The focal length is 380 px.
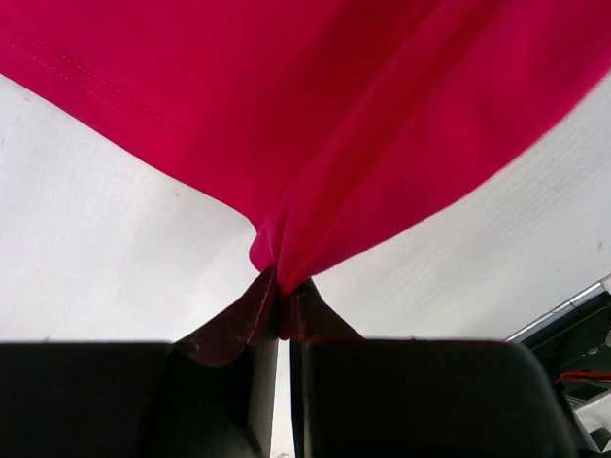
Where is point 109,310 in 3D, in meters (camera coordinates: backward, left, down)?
(-0.252, 0.132, 0.055)

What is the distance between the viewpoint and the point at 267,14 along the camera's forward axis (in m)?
0.155

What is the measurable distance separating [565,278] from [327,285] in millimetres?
151

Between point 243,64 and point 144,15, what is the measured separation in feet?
0.144

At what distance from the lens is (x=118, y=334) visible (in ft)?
0.868

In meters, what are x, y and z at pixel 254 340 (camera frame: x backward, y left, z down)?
(-0.082, 0.011, 0.024)

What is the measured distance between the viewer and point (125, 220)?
0.212 m

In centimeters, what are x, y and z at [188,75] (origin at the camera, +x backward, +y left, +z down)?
(-16.9, 5.2, -6.9)

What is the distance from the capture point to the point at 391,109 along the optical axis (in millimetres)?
174

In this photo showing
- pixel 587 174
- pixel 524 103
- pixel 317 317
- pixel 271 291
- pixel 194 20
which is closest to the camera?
pixel 317 317

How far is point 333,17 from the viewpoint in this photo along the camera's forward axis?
0.512 feet

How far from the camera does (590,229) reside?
0.718ft

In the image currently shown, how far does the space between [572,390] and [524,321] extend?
0.346 ft

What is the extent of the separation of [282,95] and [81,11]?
89 millimetres

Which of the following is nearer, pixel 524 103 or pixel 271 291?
pixel 271 291

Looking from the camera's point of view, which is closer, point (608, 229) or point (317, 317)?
point (317, 317)

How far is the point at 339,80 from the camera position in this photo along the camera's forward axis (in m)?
0.171

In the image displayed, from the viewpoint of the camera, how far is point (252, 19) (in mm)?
156

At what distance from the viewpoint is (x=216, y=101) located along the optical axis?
17.6 centimetres

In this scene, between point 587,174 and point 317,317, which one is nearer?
point 317,317

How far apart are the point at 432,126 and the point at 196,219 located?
0.132 m

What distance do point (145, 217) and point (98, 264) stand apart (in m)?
0.050

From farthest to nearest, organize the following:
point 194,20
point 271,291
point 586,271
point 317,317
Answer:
point 586,271, point 194,20, point 271,291, point 317,317
